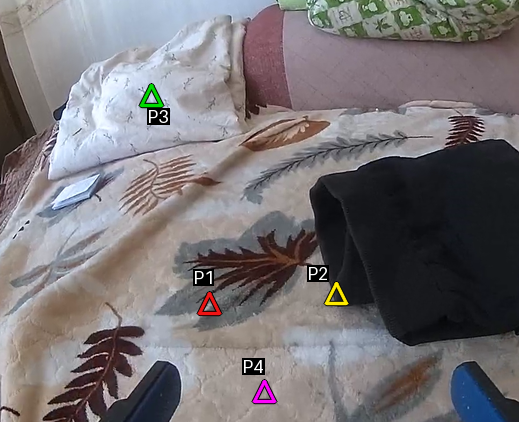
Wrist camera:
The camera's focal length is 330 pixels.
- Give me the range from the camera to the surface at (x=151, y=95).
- 523 mm
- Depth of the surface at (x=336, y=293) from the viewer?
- 203 mm
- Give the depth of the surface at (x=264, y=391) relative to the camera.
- 177 mm
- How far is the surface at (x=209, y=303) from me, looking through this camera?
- 247 mm
